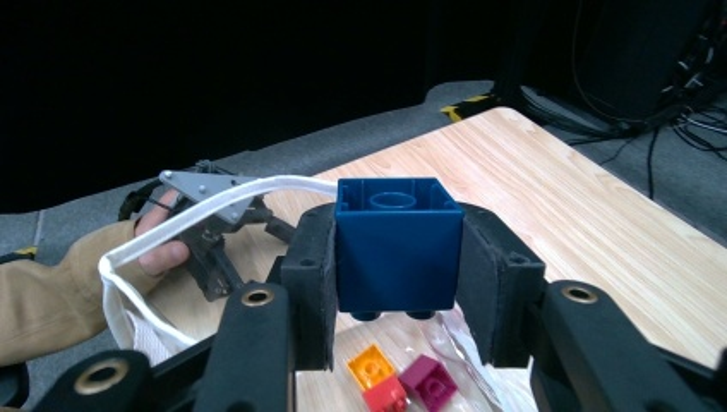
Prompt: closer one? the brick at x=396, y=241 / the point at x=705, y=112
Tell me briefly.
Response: The brick at x=396, y=241, I think.

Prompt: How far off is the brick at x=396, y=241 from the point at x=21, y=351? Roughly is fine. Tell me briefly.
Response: Around 0.45 meters, point to point.

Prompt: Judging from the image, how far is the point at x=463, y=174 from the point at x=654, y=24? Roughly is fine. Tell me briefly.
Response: About 1.28 meters apart.

